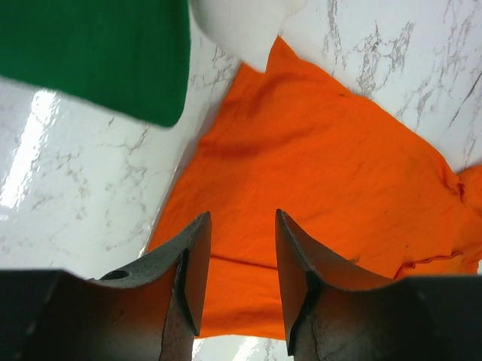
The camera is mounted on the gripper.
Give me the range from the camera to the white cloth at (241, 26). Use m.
0.125
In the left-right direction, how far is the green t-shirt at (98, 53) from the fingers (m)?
left: 0.048
